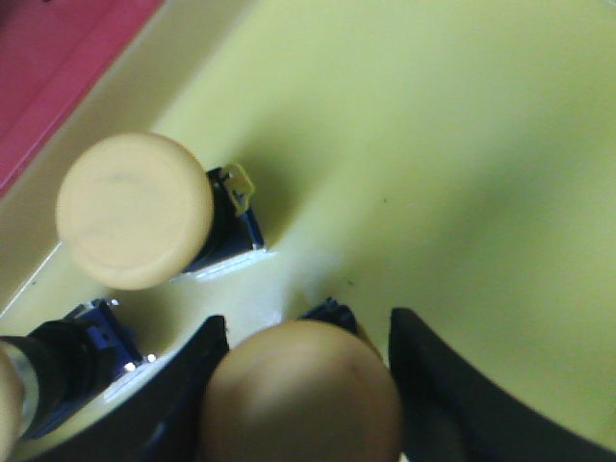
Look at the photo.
- From the camera, how far is point (402, 180)? Roughly is fine.
- ~178 millimetres
- From the camera, how far is point (349, 425)? Roughly is fine.
- ~80 millimetres
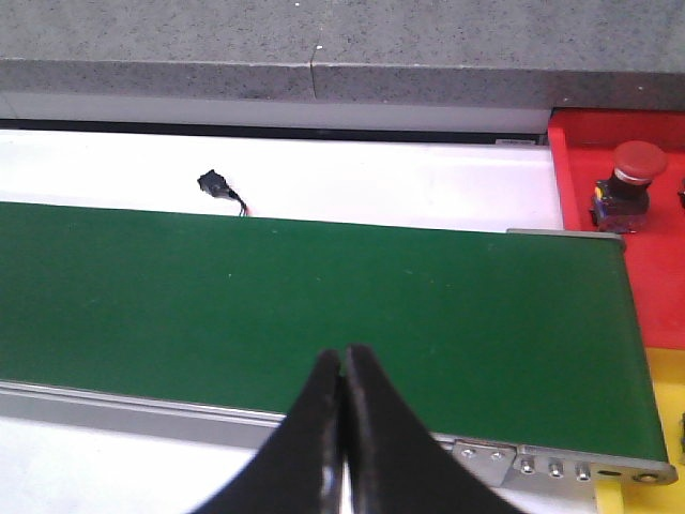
- From the camera, how far is point (585, 260)? Roughly is fine.
- ~346 millimetres
- From the camera, how far is point (400, 261)? Roughly is fine.
- ~360 millimetres
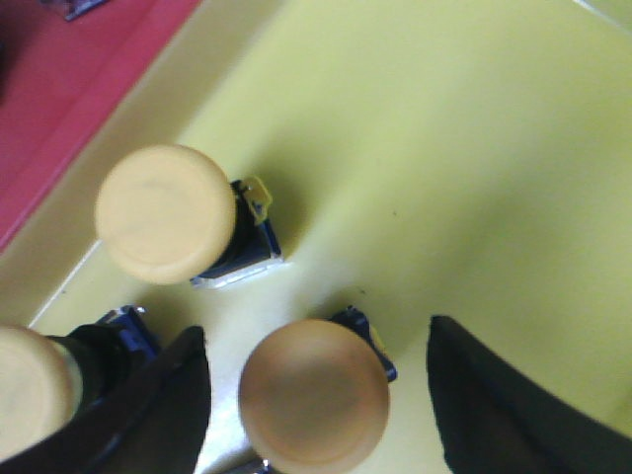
- From the camera, how far is point (480, 402)? Roughly is fine.
- ~86 millimetres
- From the camera, how far is point (269, 368)? Roughly is fine.
- ~115 millimetres
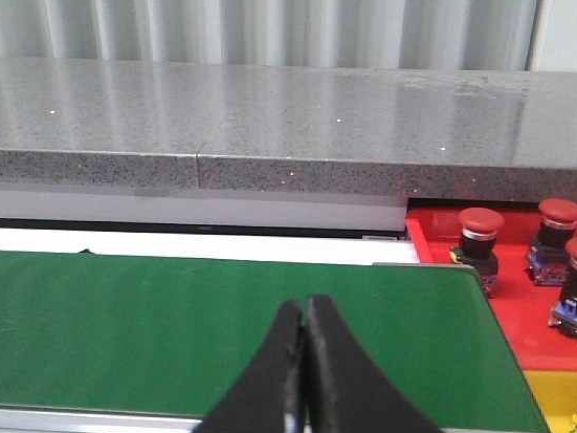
- From the camera, how far is point (553, 233)? Roughly is fine.
- ~446 millimetres
- From the camera, how far is point (15, 163)? Roughly is fine.
- ~547 millimetres
